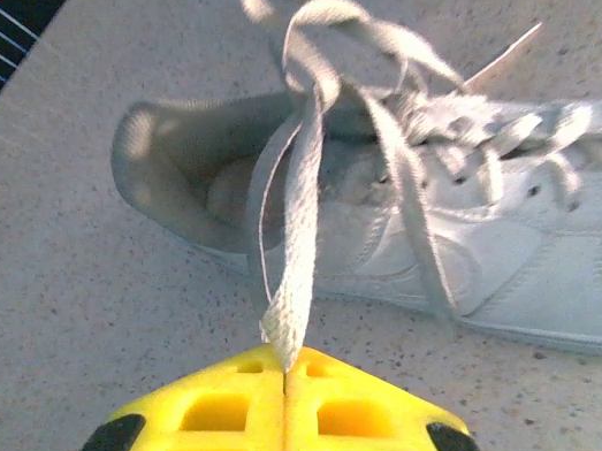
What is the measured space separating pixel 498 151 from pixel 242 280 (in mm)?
169

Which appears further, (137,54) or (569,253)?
(137,54)

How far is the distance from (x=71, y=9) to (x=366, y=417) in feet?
1.636

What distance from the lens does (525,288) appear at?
0.539ft

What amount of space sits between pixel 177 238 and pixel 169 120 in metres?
0.129

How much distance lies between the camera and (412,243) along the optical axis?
0.521 ft

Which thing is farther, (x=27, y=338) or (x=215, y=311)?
(x=27, y=338)

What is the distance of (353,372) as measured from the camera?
0.080 meters

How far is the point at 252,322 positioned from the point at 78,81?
288mm

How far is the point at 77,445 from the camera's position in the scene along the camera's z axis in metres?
0.278

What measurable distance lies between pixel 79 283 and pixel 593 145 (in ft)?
1.028

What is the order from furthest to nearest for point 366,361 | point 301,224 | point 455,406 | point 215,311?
point 215,311, point 366,361, point 455,406, point 301,224

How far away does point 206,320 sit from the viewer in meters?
0.270

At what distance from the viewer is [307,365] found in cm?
8.3

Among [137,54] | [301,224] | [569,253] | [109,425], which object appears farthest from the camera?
[137,54]

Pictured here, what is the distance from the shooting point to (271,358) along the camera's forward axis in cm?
8.4

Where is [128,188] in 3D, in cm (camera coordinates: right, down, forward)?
(-6.6, -1.4, 16.9)

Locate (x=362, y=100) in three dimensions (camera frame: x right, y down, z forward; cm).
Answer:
(1.9, -3.9, 13.9)

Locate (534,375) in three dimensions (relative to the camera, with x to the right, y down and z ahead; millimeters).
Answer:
(102, 65, 201)

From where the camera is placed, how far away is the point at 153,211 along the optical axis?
0.173m

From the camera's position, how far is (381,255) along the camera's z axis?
6.43 inches

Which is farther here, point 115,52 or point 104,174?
point 115,52
